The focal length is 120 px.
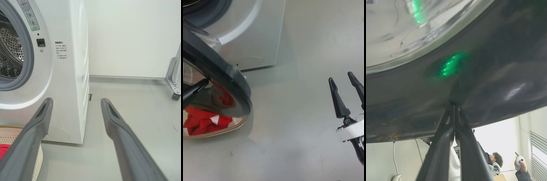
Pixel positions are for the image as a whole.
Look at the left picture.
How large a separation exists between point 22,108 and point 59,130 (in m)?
0.17

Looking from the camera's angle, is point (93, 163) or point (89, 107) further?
point (89, 107)

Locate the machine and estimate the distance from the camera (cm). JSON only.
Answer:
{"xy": [62, 88], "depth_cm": 37.3}

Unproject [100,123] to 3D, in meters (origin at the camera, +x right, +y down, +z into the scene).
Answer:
(0.052, 0.177, 0.679)

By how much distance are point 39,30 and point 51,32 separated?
1.58 inches

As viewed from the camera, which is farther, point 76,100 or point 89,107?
point 89,107

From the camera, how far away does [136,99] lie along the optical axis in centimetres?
87.2

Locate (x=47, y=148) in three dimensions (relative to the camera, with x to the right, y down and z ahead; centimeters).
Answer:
(-19.3, 26.3, 54.0)

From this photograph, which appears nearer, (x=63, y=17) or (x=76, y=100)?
(x=63, y=17)

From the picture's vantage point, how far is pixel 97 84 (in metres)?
1.03

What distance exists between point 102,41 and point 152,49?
12.52 inches

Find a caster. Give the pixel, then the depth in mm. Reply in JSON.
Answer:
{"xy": [175, 96], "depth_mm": 859}

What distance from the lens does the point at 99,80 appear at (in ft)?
3.54

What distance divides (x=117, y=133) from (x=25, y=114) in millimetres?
460

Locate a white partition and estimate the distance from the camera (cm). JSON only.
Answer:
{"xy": [131, 38], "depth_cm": 81.8}

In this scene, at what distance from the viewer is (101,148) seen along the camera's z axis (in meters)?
0.56

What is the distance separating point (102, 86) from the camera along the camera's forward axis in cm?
100.0

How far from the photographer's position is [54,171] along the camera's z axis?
0.47 meters

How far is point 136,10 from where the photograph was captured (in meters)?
0.73

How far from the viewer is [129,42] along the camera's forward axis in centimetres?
83.7
